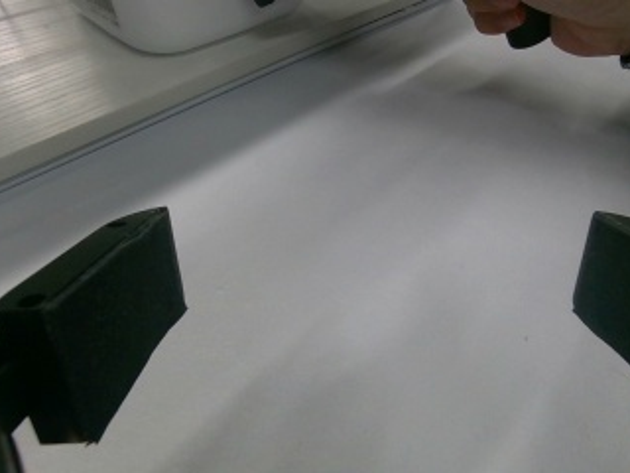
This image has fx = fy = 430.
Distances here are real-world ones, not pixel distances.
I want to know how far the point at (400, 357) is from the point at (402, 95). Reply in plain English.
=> About 15.7 centimetres.
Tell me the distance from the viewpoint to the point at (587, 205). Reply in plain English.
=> Looks like 18.5 centimetres.
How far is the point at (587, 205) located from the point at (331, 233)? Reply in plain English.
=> I get 11.8 centimetres.
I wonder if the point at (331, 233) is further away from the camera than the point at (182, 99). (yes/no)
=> No.
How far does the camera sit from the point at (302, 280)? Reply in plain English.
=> Estimated at 15.8 centimetres.
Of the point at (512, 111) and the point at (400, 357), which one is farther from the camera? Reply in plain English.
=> That's the point at (512, 111).
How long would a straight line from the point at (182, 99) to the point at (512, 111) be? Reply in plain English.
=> About 17.7 centimetres apart.
